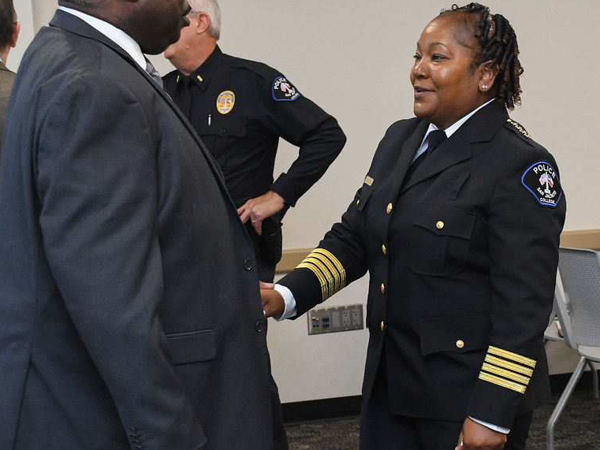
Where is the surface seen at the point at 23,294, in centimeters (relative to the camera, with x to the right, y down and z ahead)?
(-45, 11, 139)

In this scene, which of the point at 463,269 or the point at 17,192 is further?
the point at 463,269

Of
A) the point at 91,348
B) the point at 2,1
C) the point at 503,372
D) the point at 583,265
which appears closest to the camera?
the point at 91,348

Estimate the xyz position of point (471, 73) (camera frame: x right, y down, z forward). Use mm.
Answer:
(409, -361, 2014)

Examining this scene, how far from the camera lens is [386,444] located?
6.74ft

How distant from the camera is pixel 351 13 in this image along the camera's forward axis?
14.4 ft

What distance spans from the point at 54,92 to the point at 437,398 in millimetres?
1092

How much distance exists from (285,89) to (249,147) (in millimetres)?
275

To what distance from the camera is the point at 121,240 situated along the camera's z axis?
1319mm

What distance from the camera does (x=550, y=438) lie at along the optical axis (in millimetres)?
3804

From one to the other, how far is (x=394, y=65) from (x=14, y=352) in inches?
134

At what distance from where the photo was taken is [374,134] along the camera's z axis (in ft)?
14.7

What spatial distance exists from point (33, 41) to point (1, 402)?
62 centimetres

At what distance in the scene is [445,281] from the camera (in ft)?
6.38

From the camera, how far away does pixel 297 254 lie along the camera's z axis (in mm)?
4363

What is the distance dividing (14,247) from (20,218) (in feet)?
0.16

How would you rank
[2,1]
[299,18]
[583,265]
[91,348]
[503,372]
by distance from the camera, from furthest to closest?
[299,18] > [583,265] > [2,1] > [503,372] > [91,348]

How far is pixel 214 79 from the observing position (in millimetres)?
3358

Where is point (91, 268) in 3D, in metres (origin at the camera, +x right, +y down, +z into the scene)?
(-0.32, 0.07, 1.31)

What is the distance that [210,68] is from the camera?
336 centimetres

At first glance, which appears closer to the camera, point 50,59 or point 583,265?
point 50,59

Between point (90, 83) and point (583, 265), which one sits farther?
point (583, 265)

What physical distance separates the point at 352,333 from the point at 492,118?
2653 millimetres
